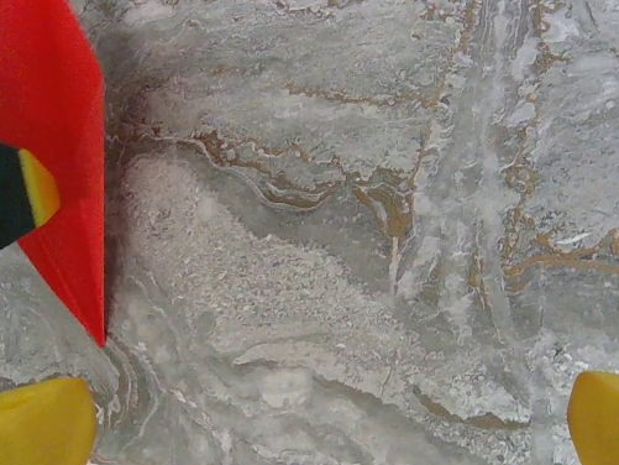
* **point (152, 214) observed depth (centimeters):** 25.4
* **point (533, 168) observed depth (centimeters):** 17.1
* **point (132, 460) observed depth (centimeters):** 23.3
